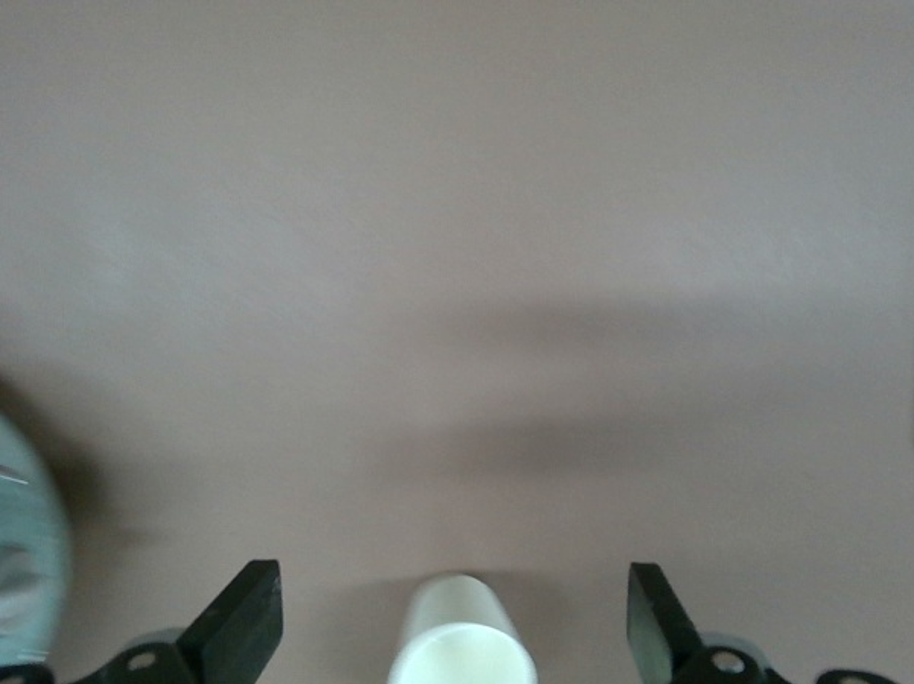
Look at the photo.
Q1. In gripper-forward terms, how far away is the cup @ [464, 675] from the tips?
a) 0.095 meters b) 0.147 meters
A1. b) 0.147 meters

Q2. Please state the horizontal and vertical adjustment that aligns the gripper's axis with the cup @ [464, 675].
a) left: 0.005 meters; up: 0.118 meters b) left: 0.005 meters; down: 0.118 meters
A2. b) left: 0.005 meters; down: 0.118 meters

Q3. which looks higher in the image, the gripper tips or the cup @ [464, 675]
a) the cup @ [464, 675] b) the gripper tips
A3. b) the gripper tips

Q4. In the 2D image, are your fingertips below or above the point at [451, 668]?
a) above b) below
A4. a) above

